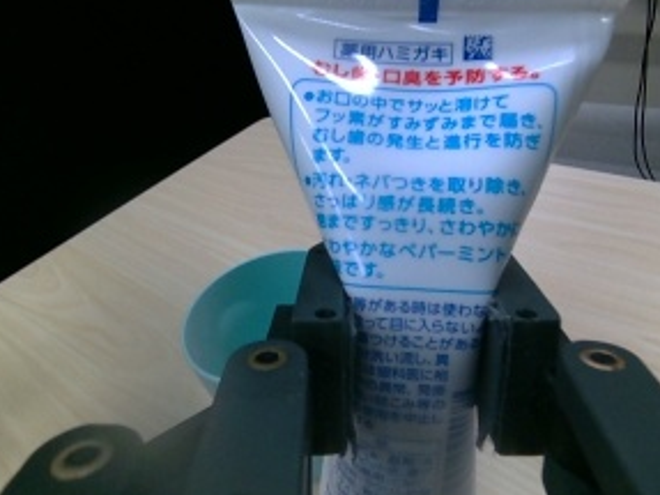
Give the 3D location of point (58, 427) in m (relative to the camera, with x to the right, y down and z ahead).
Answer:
(-0.179, 0.119, 0.340)

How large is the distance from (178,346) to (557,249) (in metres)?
0.291

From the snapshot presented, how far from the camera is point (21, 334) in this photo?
0.428 metres

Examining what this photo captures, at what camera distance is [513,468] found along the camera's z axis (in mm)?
251

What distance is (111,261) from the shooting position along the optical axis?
48.7 cm

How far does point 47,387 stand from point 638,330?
0.405 metres

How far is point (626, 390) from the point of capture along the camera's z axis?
6.3cm

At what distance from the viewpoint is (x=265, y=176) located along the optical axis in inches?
21.77

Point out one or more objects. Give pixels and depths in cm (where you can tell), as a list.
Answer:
- tube (421, 203)
- mug (242, 318): 27.3 cm

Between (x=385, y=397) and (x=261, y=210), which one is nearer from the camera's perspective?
(x=385, y=397)

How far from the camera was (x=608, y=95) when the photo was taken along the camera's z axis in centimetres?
128.7

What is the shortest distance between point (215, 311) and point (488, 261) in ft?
0.664

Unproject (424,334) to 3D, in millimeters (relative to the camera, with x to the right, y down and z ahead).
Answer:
(16, 15, 84)

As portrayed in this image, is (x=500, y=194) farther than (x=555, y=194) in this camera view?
No

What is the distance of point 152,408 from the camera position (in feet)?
1.093

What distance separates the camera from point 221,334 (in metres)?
0.262

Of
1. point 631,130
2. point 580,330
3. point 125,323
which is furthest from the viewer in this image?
point 631,130

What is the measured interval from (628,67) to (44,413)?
1.406 m
